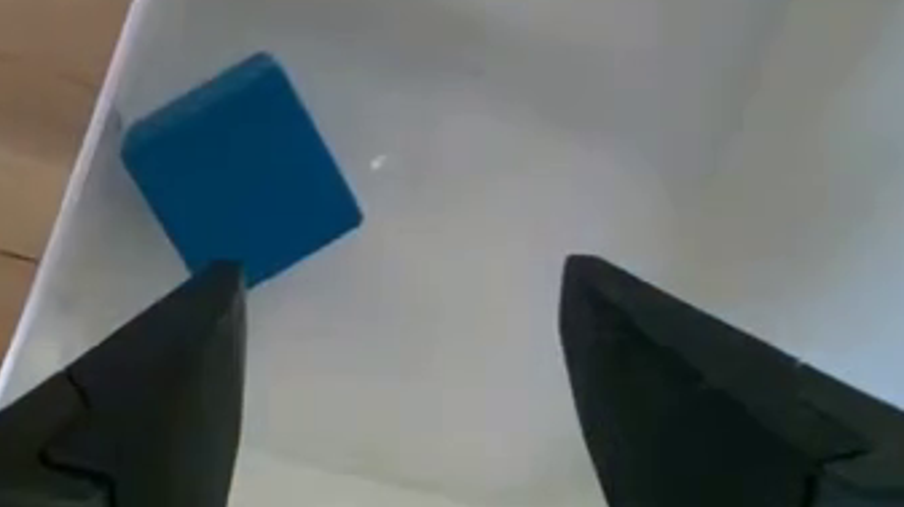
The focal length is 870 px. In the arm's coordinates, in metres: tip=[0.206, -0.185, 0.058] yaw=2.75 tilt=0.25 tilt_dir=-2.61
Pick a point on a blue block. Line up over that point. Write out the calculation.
Blue block: pixel (226, 156)
Spot straight below the gripper: (357, 216)
Error right in the picture ≈ -0.022 m
Error up in the picture ≈ 0.011 m
Picture right, in the arm's axes = (cos(yaw), sin(yaw)) = (cos(2.75), sin(2.75)) = (-0.924, 0.382)
Picture up, in the arm's axes = (-sin(yaw), cos(yaw)) = (-0.382, -0.924)
Move = error right × picture right + error up × picture up = -0.022 × (-0.924, 0.382) + 0.011 × (-0.382, -0.924) = (0.016, -0.019) m
New position = tip + move = (0.206, -0.185) + (0.016, -0.019) = (0.222, -0.204) m
Length of the move = √(0.016² + (-0.019)²) = 0.025 m
Lined up already (within 0.02 m)? 0.025 ≥ 0.02, so no
